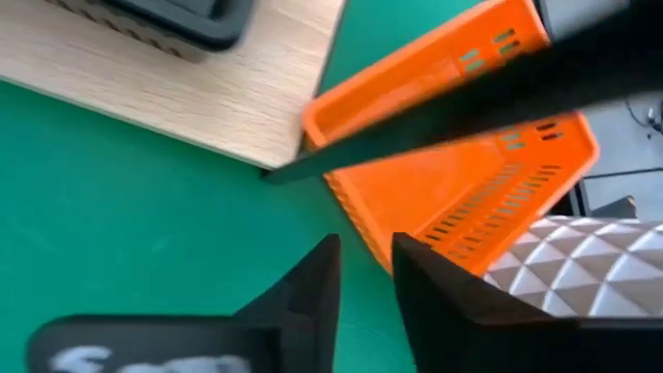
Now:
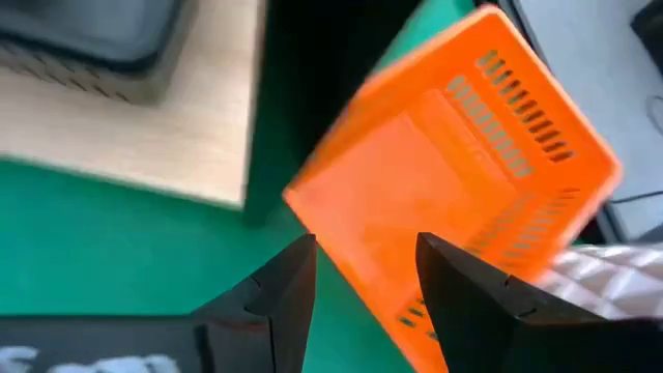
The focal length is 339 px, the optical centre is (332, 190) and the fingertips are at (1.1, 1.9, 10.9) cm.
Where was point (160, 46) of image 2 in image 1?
[241, 26]
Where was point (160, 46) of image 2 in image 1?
[241, 26]
